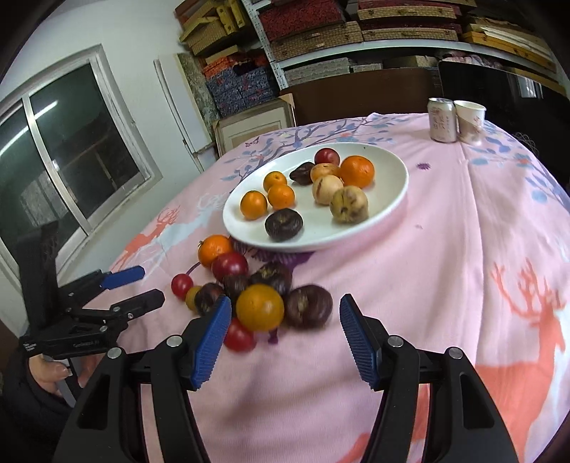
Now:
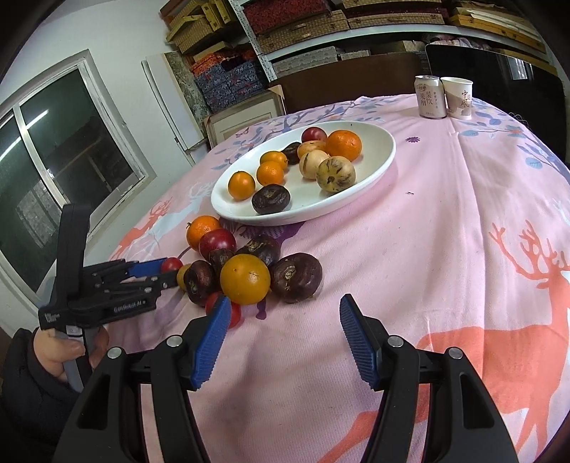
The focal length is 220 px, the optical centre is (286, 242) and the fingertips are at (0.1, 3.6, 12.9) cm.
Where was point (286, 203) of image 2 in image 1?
[299, 230]
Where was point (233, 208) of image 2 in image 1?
[244, 228]
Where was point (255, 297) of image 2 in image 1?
[268, 325]
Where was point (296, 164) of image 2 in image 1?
[309, 185]
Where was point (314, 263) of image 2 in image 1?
[325, 295]
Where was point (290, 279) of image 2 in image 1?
[303, 310]
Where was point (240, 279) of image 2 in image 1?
[256, 310]
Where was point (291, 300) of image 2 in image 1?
[303, 329]
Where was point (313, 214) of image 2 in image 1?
[325, 245]
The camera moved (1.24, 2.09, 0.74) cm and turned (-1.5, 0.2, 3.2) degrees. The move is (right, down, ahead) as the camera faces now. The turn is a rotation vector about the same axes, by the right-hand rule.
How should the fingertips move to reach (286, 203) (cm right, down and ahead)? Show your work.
In image 1: (299, 230)
Lens distortion: small
Corrected for the turn = (299, 230) rotated by (1.5, -0.2, -3.2) degrees = (297, 224)
Shift in y = 224 - 203 = 21 px
Pixels from centre = 224 - 242 = -18 px
Depth = (focal length * move down - pixels from centre * move ahead) / shift = (220 * 2.09 - (-18) * 0.74) / 21 = (459.8 - (-13.32)) / 21 = 473.12 / 21 = 22.5 cm
Right of the camera = (x - centre x) * depth / focal length = (286 - 286) * 22.5 / 220 = 0.0 cm
Down from the camera = (y - centre y) * depth / focal length = (203 - 242) * 22.5 / 220 = -4.0 cm
Offset = (right, down, depth) - fingertips = (0.0, -4.0, 22.5) - (0.1, 3.6, 12.9) = (-0.1, -7.6, 9.6) cm
Is that point where the fingertips would close? no
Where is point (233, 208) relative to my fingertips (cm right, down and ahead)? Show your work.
In image 1: (244, 228)
Lens distortion: small
Corrected for the turn = (244, 228) rotated by (1.5, -0.2, -3.2) degrees = (242, 225)
Shift in y = 225 - 208 = 17 px
Pixels from centre = 225 - 242 = -17 px
Depth = (focal length * move down - pixels from centre * move ahead) / shift = (220 * 2.09 - (-17) * 0.74) / 17 = (459.8 - (-12.58)) / 17 = 472.38 / 17 = 27.8 cm
Right of the camera ~ -6.9 cm
Down from the camera ~ -4.5 cm
Offset = (right, down, depth) - fingertips = (-6.9, -4.5, 27.8) - (0.1, 3.6, 12.9) = (-7.0, -8.1, 14.9) cm
Is that point where the fingertips would close? no
